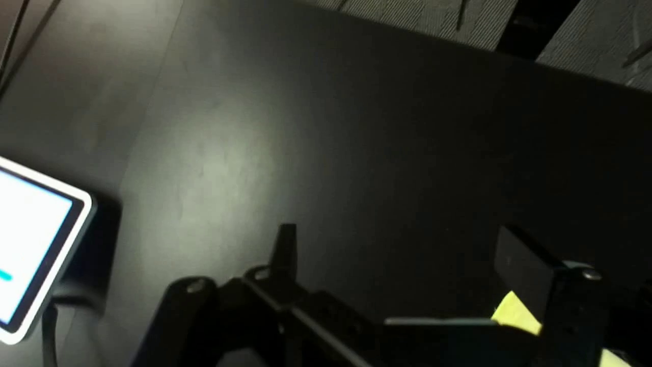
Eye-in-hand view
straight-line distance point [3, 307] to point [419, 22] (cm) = 128.7
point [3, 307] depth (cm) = 51.5
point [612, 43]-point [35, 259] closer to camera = point [35, 259]
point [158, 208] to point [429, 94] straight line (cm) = 37.9
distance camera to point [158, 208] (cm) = 50.6
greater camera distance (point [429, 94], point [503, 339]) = point [429, 94]
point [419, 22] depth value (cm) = 126.7
